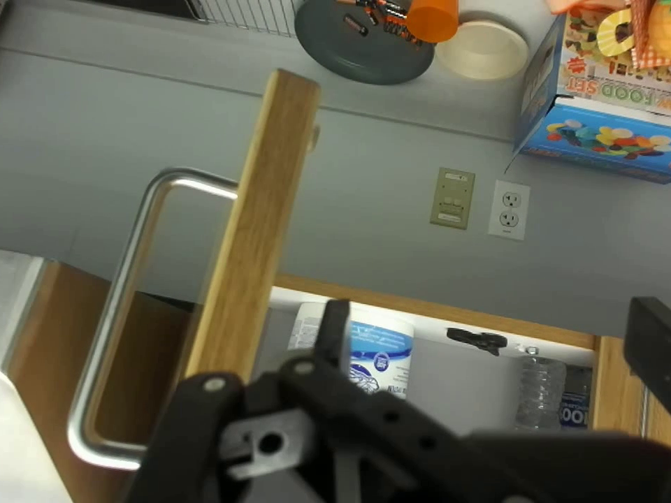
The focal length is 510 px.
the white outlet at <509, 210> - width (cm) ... 7.3
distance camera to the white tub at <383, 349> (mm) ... 641
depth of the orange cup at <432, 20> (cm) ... 77.7
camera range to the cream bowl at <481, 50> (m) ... 0.922
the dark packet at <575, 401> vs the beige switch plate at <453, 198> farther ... beige switch plate
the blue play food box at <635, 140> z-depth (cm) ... 79.4
